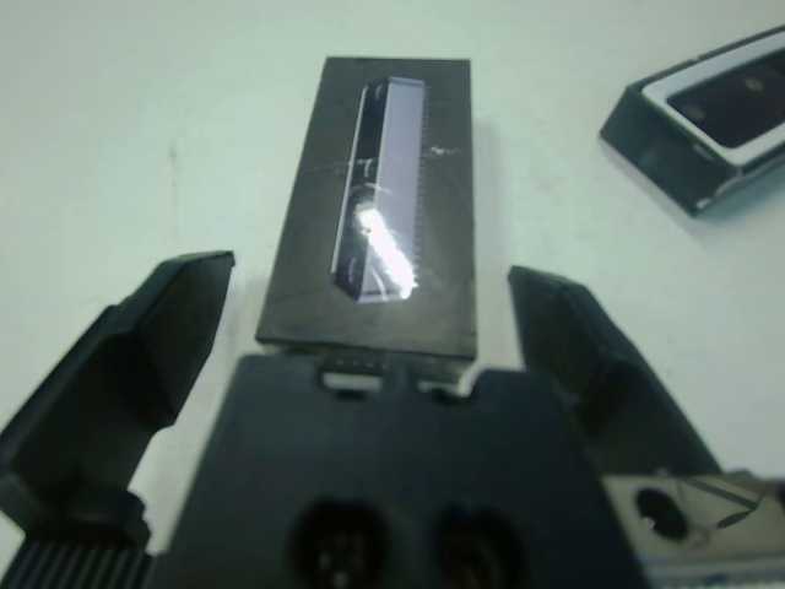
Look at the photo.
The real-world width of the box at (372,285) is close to 5.3 centimeters.
